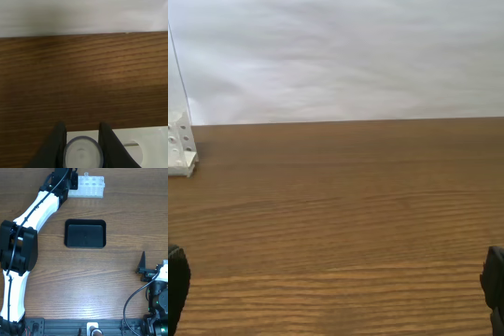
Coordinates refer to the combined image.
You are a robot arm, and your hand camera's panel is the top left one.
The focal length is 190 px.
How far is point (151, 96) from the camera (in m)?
0.228
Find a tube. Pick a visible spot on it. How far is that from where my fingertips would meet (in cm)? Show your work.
Where the fingertips would meet: pixel (82, 133), depth: about 9.7 cm
Tube: pixel (83, 153), depth: about 7.6 cm
Ahead = object depth - fingertip depth = 7.6 - 9.7 = -2.1 cm
Right of the fingertips: about 0.0 cm
Down from the fingertips: about 0.1 cm
Distance = sqrt(ahead^2 + right^2 + down^2) = sqrt((-2.1)^2 + 0.0^2 + 0.1^2) = 2.1 cm
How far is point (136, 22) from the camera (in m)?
0.257
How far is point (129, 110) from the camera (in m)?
0.219
